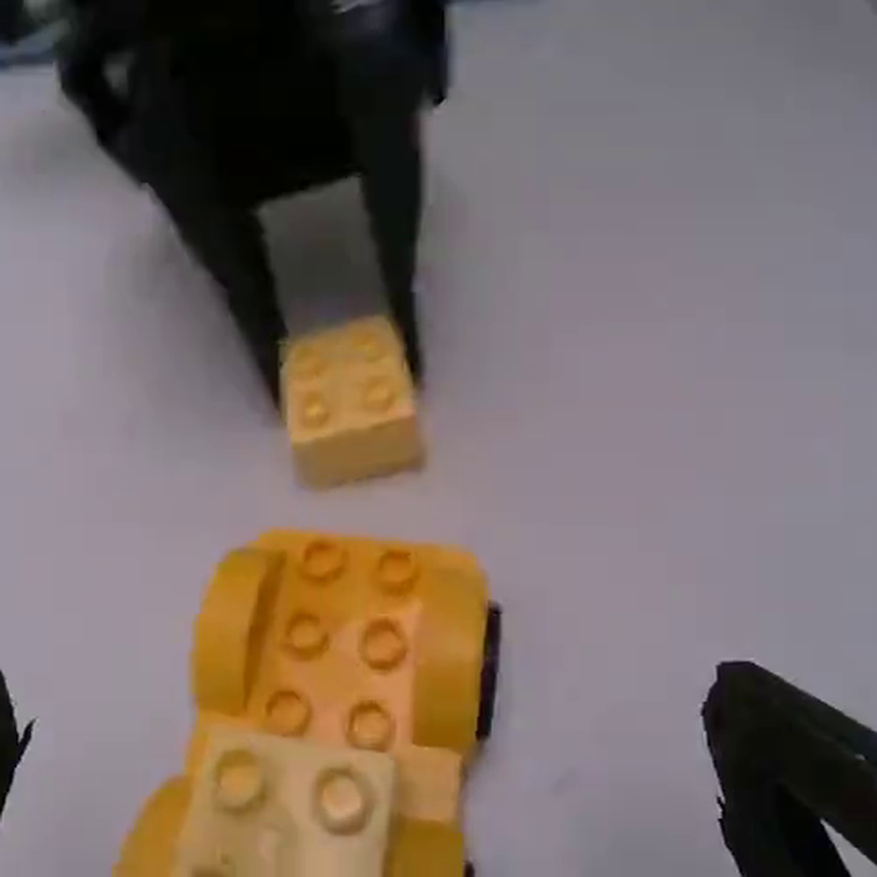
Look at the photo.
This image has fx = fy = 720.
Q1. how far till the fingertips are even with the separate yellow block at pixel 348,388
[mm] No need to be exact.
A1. 101

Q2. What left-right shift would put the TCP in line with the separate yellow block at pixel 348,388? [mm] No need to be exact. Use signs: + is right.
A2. -4

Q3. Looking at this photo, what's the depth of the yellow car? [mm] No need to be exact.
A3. 142

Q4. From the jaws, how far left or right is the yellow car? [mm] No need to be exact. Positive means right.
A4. -3

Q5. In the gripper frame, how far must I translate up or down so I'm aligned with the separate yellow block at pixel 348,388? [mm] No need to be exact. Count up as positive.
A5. +5

